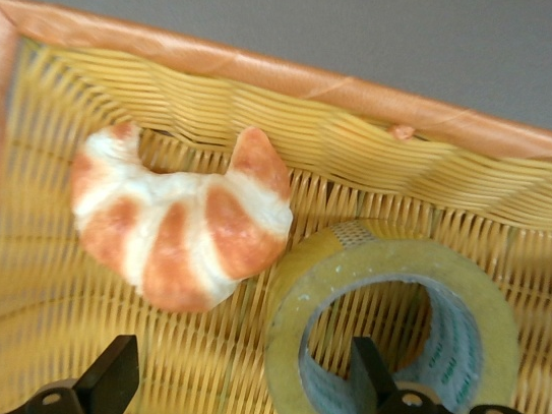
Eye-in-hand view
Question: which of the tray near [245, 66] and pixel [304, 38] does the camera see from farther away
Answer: pixel [304, 38]

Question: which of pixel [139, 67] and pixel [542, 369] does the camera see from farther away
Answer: pixel [542, 369]

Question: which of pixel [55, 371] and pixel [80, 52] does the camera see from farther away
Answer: pixel [55, 371]

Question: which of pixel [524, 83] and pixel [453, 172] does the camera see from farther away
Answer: pixel [524, 83]

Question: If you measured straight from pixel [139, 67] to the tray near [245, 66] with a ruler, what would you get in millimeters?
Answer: 43

